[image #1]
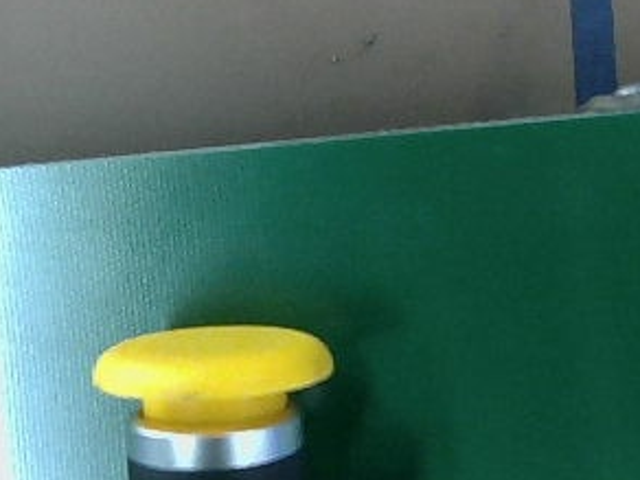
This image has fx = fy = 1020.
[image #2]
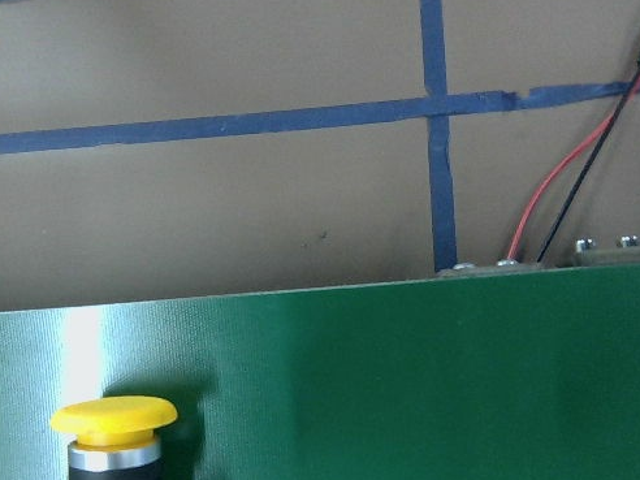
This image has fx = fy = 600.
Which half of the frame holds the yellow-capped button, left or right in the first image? left
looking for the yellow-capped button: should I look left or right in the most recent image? left
